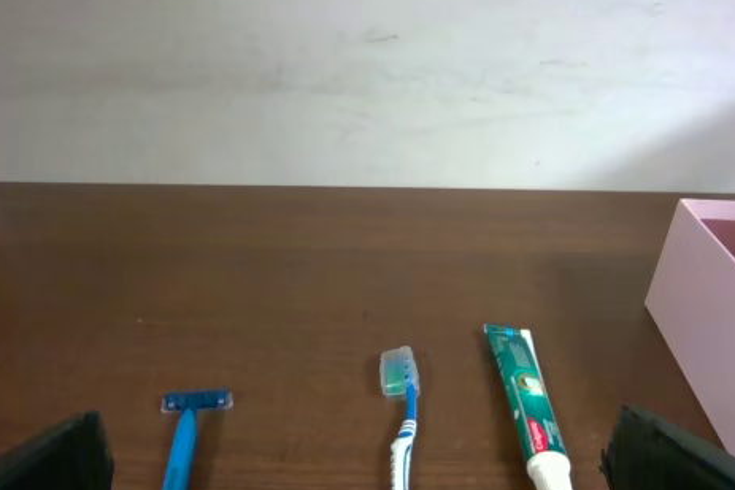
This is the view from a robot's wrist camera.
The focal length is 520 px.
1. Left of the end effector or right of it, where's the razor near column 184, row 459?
left
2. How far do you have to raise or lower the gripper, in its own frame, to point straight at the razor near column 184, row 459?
down: 14.7 centimetres
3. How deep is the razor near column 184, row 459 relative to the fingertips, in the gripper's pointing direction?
12.7 centimetres
